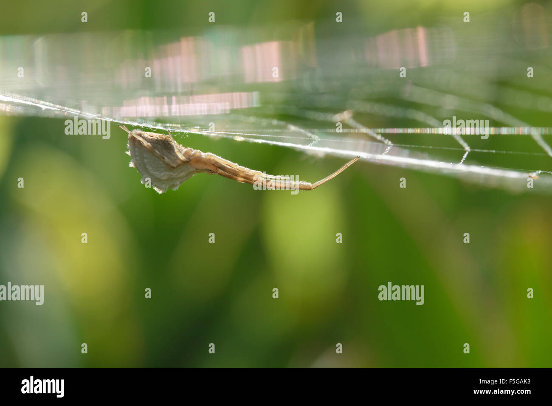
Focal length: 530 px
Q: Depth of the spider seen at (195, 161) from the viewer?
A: 2.7 centimetres
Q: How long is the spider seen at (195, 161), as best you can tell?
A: 1.1 centimetres
